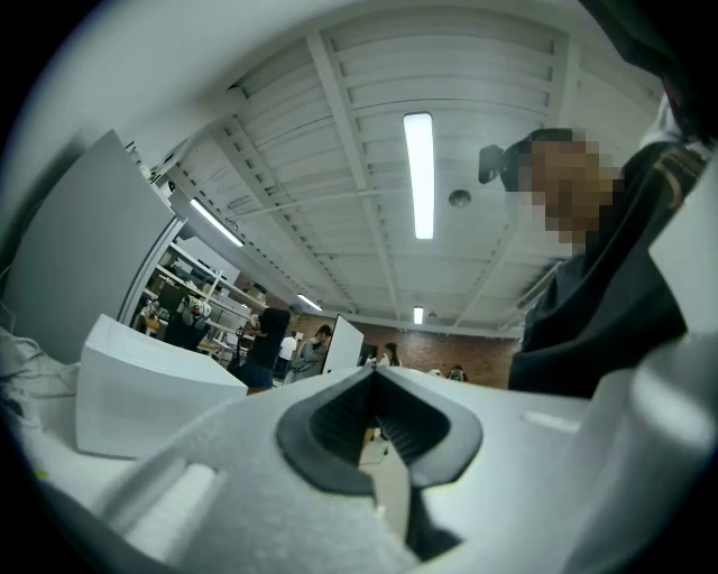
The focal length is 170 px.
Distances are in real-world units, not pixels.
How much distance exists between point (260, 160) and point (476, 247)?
2.877 m

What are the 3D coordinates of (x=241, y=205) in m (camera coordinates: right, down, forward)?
(-1.935, -1.253, 2.217)

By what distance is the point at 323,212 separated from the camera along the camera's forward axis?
6.961ft

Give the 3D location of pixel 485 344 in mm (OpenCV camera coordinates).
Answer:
(3304, 1648, 3904)

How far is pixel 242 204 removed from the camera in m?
2.187

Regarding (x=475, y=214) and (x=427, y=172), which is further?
(x=475, y=214)

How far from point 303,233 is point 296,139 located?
4.877 feet

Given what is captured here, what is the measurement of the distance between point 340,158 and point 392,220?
0.931 m

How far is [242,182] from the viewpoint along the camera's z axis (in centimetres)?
161.7

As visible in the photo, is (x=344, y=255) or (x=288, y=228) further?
(x=344, y=255)

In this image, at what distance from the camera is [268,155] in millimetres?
1453

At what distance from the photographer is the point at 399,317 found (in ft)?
15.724

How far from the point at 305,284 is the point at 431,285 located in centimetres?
322.7

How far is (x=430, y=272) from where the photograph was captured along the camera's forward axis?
279.1 centimetres

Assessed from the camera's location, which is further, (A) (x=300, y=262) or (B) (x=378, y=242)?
(A) (x=300, y=262)

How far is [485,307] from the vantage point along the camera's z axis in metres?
3.337

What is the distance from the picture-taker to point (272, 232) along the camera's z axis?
273.9 cm

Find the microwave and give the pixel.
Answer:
(140, 392)
